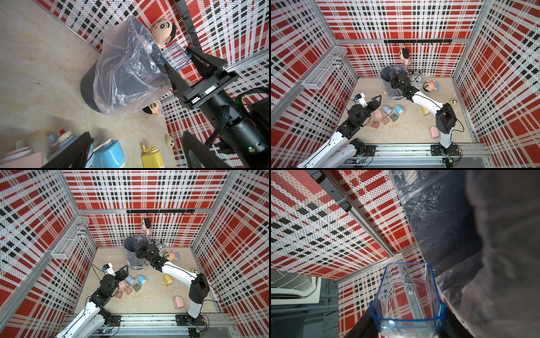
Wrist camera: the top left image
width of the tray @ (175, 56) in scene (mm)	57
